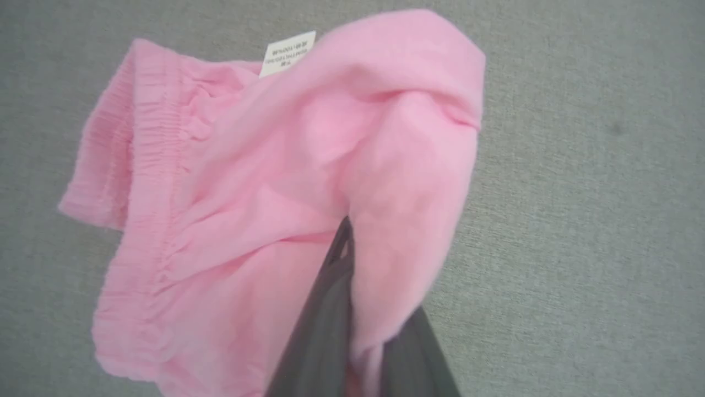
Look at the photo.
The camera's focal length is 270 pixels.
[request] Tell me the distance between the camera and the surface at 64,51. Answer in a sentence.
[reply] The camera is separated from the surface at 64,51 by 14.9 centimetres.
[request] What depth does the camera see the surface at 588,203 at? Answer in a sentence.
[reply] The photo places the surface at 588,203 at a depth of 15.8 centimetres.
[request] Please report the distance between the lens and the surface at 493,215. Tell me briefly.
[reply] The scene depth at the surface at 493,215 is 14.9 centimetres.
